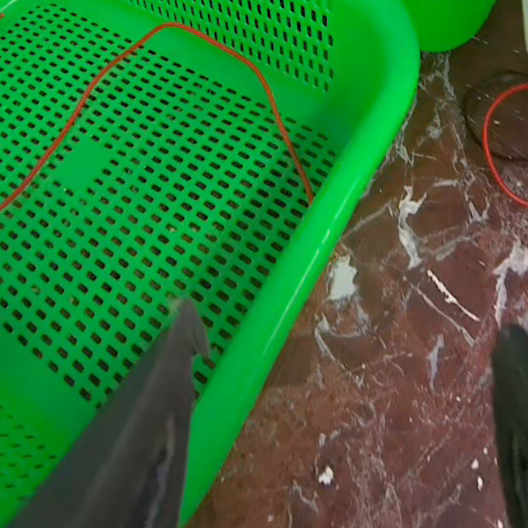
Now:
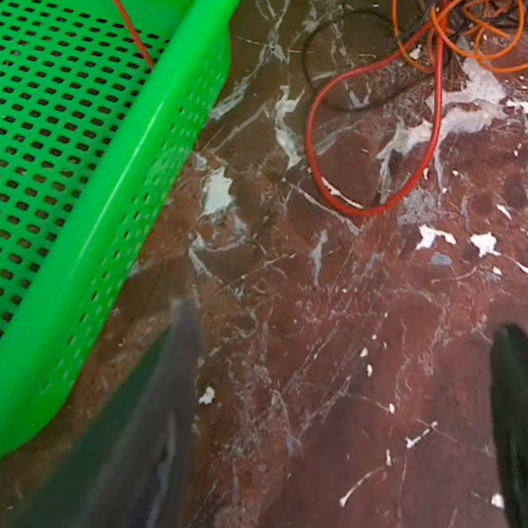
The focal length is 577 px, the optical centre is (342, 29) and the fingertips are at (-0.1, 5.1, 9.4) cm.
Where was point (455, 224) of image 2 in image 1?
out of view
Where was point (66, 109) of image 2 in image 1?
[212, 177]
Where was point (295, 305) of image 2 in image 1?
[411, 403]
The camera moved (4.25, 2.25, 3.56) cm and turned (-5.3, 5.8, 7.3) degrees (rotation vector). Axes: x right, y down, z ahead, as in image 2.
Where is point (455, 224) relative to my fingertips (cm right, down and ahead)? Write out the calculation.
In image 1: out of view, so can't triangulate
Estimated depth ≈ 25.5 cm
Right of the camera ≈ 5.0 cm
Down from the camera ≈ 8.1 cm
From the fingertips = (right, down, depth) − fingertips = (5.0, 8.1, 25.5) − (-0.1, 5.1, 9.4) = (5.1, 3.0, 16.1) cm
Is that point where the fingertips would close? no
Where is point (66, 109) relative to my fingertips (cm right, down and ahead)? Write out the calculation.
In image 1: (212, 177)
Lens distortion: small
Without the rotation = (212, 177) rotated by (5.3, -5.8, -7.3) degrees = (169, 144)
Disparity in x = 169 − 66 = 103 px
Pixels from centre = 169 − 342 = -173 px
Depth = (focal length × move right − pixels from centre × move ahead) / disparity = (577 × 4.25 − (-173) × 3.56) / 103 = (2452.25 − (-615.88)) / 103 = 3068.13 / 103 = 29.8 cm
Right of the camera ≈ -14.3 cm
Down from the camera ≈ 3.9 cm
From the fingertips = (right, down, depth) − fingertips = (-14.3, 3.9, 29.8) − (-0.1, 5.1, 9.4) = (-14.2, -1.2, 20.4) cm
Is that point where the fingertips would close? no
